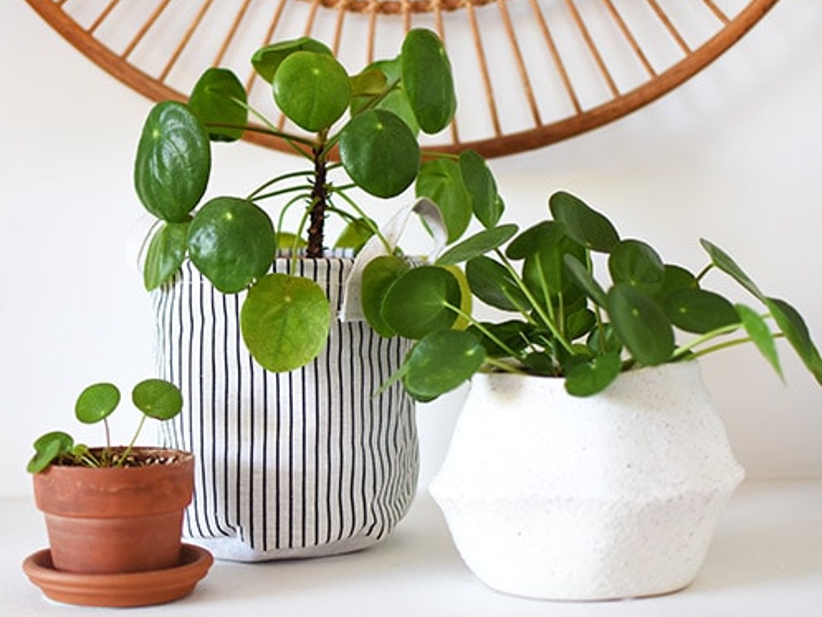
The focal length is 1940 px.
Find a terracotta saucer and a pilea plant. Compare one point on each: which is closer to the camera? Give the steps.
Terracotta saucer: at (119, 583), depth ≈ 98.8 cm
Pilea plant: at (326, 184), depth ≈ 113.2 cm
Compare the depths: 98.8 < 113.2
Closer to the camera: terracotta saucer
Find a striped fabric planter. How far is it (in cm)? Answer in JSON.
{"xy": [285, 427], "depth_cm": 109.4}
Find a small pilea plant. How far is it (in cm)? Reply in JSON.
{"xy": [98, 412], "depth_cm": 105.0}
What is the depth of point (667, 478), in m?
0.990
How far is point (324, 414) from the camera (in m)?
1.099
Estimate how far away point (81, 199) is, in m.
1.319
